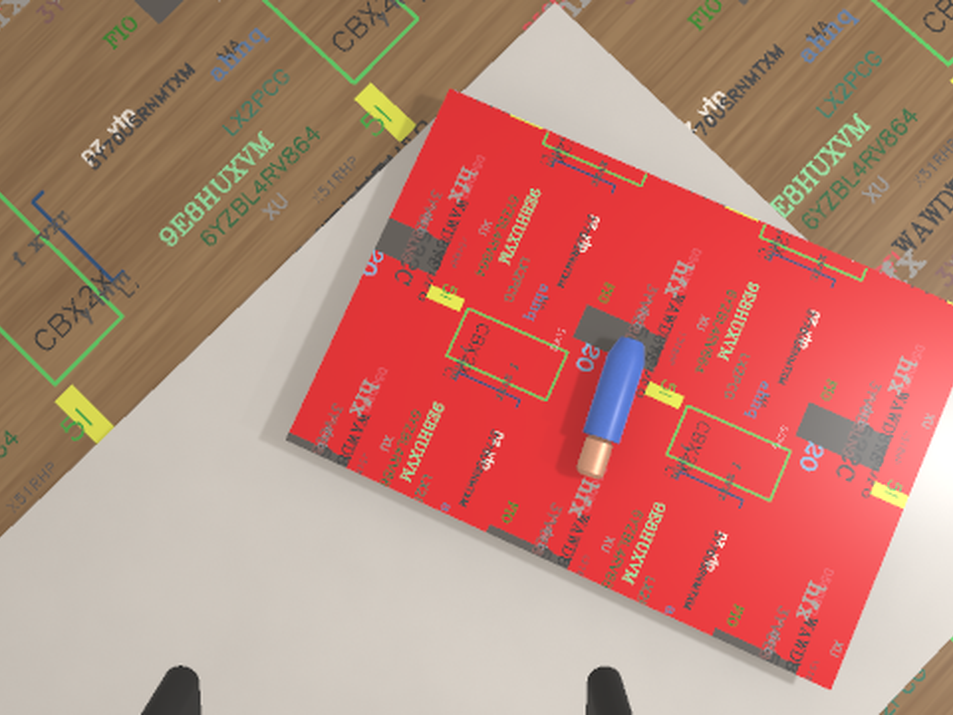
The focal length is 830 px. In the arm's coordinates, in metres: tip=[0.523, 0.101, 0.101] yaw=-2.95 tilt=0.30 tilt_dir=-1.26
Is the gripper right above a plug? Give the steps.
Plug: at (610, 406)
Spot straight below the gripper: (458, 541)
Error right in the picture ≈ 0.052 m
Error up in the picture ≈ 0.050 m
Picture right, in the arm's axes = (cos(yaw), sin(yaw)) = (cos(-2.95), sin(-2.95)) = (-0.982, -0.190)
Picture up, in the arm's axes = (-sin(yaw), cos(yaw)) = (0.190, -0.982)
Move = error right · picture right + error up · picture up = 0.052 · (-0.982, -0.190) + 0.050 · (0.190, -0.982) = (-0.042, -0.059) m
Goal = tip + move = (0.523, 0.101) + (-0.042, -0.059) = (0.481, 0.042) m
Distance to move = √((-0.042)² + (-0.059)²) = 0.072 m
Lined up (within 0.02 m)? 0.072 ≥ 0.02, so no
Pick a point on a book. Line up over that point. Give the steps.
Book: at (723, 412)
Spot straight below the gripper: (458, 541)
Error right in the picture ≈ 0.095 m
Error up in the picture ≈ 0.048 m
Picture right, in the arm's axes = (cos(yaw), sin(yaw)) = (cos(-2.95), sin(-2.95)) = (-0.982, -0.190)
Picture up, in the arm's axes = (-sin(yaw), cos(yaw)) = (0.190, -0.982)
Move = error right · picture right + error up · picture up = 0.095 · (-0.982, -0.190) + 0.048 · (0.190, -0.982) = (-0.084, -0.065) m
Goal = tip + move = (0.523, 0.101) + (-0.084, -0.065) = (0.439, 0.036) m
Distance to move = √((-0.084)² + (-0.065)²) = 0.106 m
Lined up already (within 0.02 m)? 0.106 ≥ 0.02, so no
